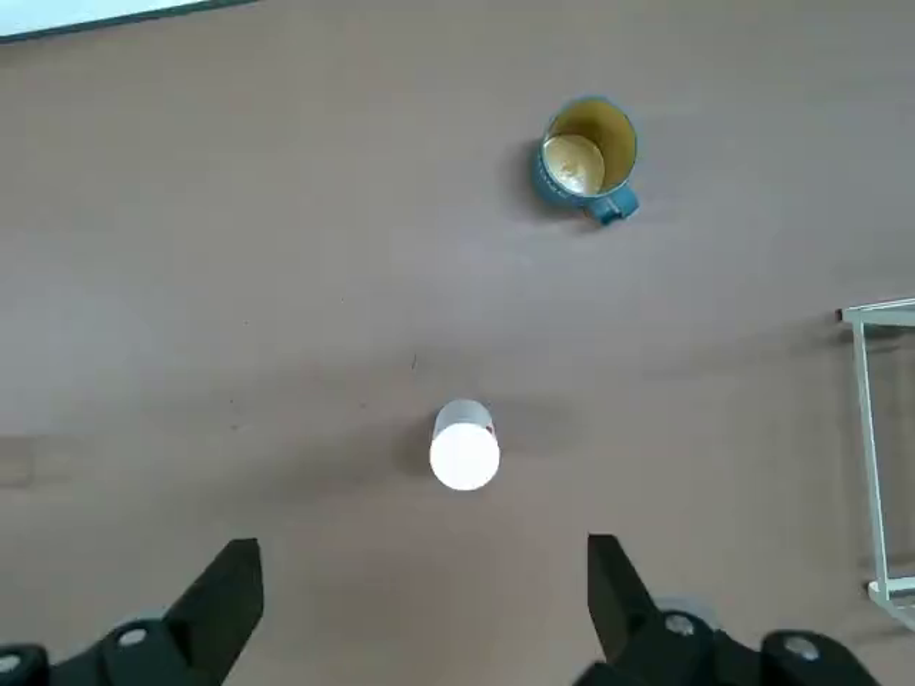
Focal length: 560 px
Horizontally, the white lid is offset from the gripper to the right.
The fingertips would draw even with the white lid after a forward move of 27.8 cm.
